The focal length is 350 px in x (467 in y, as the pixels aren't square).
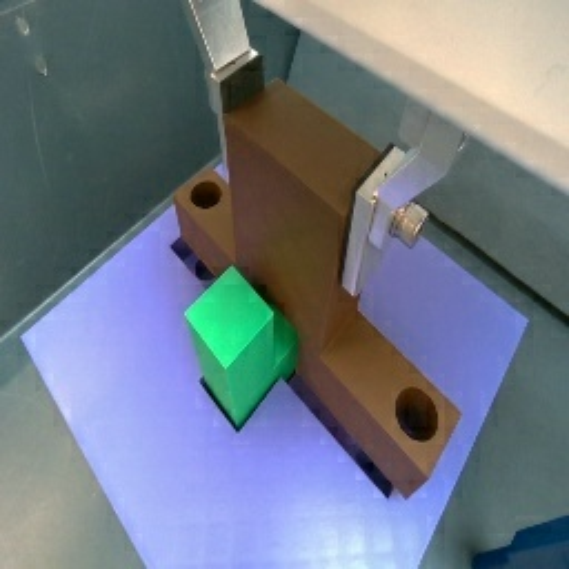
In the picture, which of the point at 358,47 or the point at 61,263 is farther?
the point at 61,263

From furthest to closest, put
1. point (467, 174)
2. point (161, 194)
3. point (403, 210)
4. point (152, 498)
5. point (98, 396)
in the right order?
point (161, 194) → point (467, 174) → point (98, 396) → point (152, 498) → point (403, 210)

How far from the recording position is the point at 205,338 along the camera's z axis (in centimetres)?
15.5

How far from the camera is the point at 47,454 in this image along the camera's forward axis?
23.4 centimetres

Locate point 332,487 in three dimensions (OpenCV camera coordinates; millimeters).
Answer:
(28, 79, 178)

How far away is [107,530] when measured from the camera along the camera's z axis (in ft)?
0.705

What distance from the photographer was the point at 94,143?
281 mm

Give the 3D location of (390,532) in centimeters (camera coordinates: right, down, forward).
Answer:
(5.5, 9.2, 16.9)

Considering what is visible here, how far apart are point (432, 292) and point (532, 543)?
0.114 meters

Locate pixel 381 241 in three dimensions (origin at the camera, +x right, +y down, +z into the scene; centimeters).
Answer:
(3.3, -1.0, 11.2)

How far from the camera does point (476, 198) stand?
308mm

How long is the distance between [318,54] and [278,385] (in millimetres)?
295

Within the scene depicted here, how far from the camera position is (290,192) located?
0.416 ft

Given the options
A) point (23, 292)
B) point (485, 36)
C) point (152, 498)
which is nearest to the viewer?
point (485, 36)

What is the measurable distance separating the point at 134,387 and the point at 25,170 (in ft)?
0.519

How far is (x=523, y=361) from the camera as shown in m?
0.271

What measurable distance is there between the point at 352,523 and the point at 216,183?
166mm

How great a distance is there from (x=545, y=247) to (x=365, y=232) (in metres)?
0.260

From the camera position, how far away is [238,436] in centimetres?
18.9

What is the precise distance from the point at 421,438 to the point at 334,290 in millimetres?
72

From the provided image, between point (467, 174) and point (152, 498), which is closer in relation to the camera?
point (152, 498)

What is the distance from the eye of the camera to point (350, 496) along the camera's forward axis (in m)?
0.176

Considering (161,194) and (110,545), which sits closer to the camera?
(110,545)
